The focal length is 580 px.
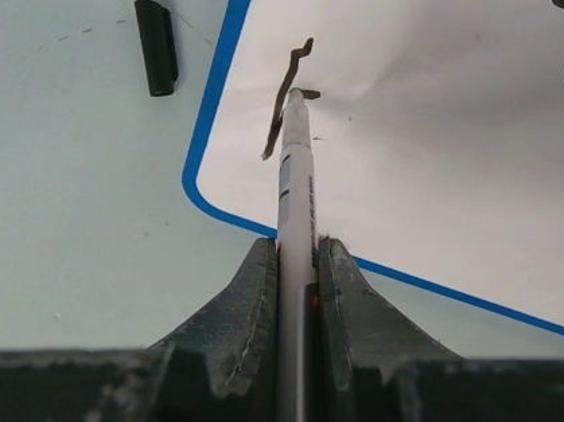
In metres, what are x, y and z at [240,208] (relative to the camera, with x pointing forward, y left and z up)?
(0.238, 0.017, 0.001)

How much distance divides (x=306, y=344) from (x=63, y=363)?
0.073 meters

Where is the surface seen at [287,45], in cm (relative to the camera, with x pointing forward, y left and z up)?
(17.5, -0.2, 5.1)

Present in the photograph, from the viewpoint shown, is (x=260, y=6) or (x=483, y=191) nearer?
(x=260, y=6)

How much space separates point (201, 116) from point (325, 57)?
0.052 meters

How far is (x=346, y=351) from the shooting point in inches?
3.19

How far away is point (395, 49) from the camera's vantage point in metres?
0.169

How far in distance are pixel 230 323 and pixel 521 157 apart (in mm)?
138

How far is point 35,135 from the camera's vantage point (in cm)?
25.9

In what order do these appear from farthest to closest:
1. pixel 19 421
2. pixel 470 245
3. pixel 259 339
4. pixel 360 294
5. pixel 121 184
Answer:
1. pixel 121 184
2. pixel 470 245
3. pixel 360 294
4. pixel 259 339
5. pixel 19 421

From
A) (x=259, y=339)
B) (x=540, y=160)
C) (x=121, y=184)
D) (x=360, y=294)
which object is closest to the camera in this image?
(x=259, y=339)

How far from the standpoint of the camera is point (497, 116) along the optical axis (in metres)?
0.180

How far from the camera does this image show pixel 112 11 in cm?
25.9

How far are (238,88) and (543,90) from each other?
0.096m

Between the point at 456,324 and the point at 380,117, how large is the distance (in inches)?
5.28

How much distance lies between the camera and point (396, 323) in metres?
0.093

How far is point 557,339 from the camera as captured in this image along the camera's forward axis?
28.2 centimetres

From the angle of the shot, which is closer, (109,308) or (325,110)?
(325,110)

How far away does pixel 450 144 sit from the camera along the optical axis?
0.633ft

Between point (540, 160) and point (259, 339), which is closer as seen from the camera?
point (259, 339)

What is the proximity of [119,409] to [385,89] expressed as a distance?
161mm

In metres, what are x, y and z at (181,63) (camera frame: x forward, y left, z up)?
(0.263, 0.046, 0.067)

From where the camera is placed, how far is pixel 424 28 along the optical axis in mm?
162
